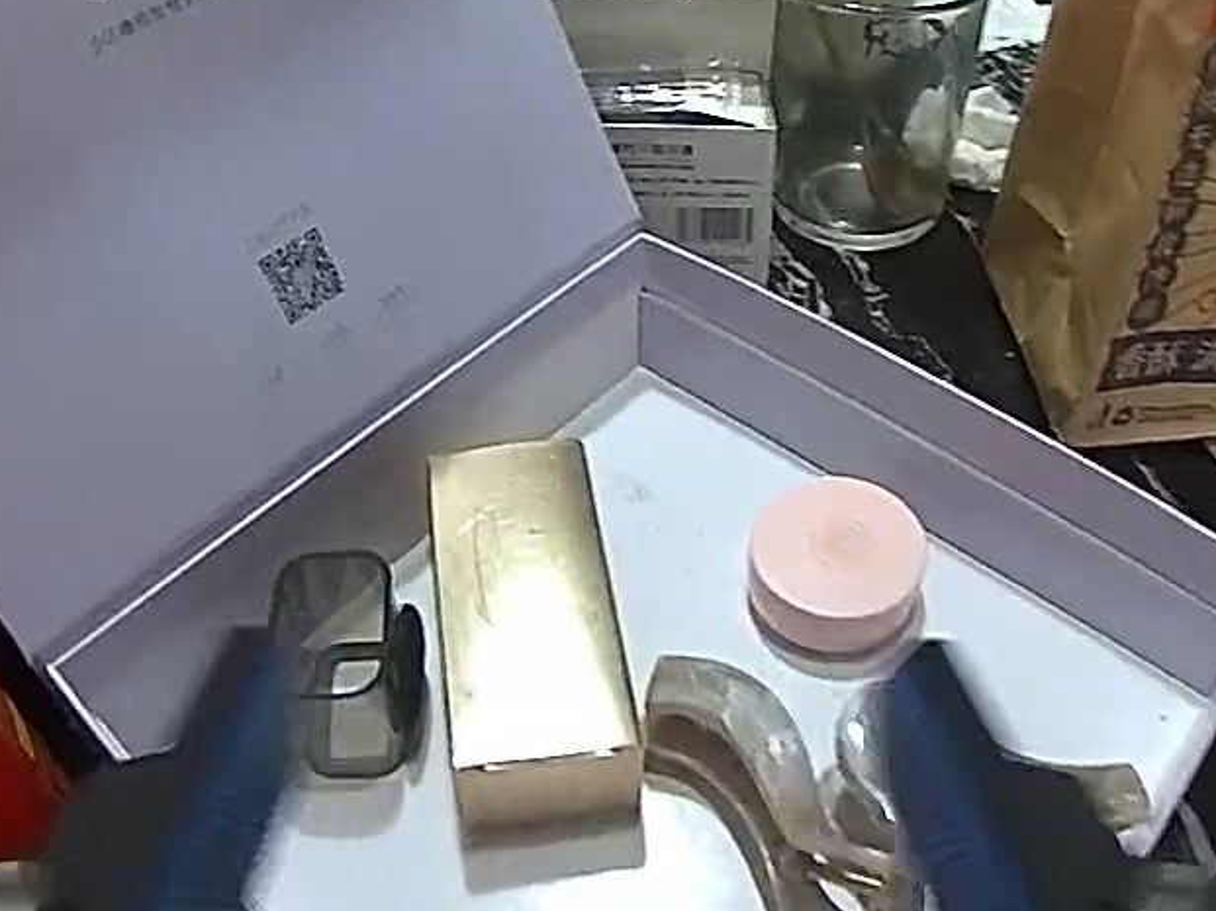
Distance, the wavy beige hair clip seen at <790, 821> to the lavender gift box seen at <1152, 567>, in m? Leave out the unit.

0.124

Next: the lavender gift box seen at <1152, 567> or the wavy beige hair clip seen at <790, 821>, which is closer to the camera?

wavy beige hair clip

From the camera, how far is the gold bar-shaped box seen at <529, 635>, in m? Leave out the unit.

0.287

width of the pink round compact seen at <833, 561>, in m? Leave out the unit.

0.050

